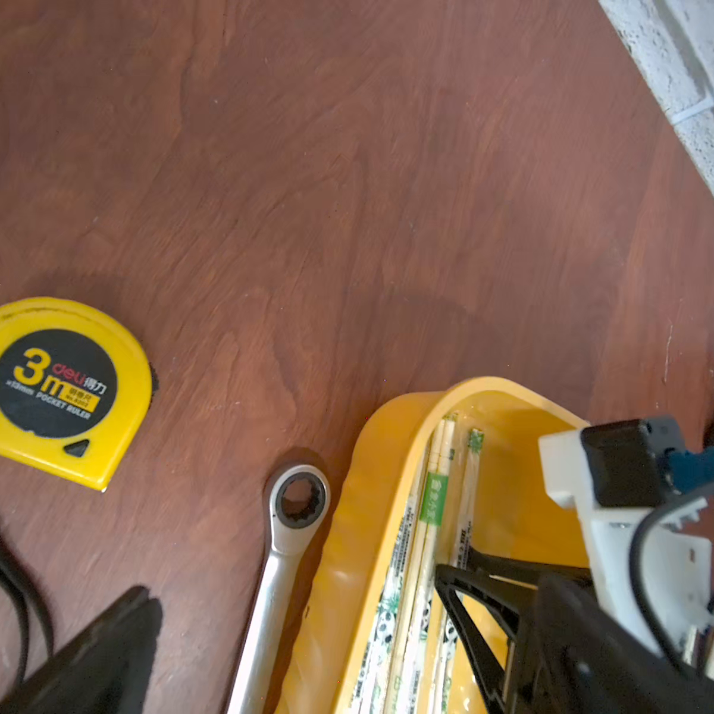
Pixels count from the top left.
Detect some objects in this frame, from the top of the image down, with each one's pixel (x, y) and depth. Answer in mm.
- yellow plastic tray: [515, 517], 260 mm
- silver ratchet wrench: [293, 526], 194 mm
- wrapped disposable chopsticks: [445, 657], 241 mm
- wrapped disposable chopsticks: [407, 663], 228 mm
- wrapped disposable chopsticks: [372, 683], 217 mm

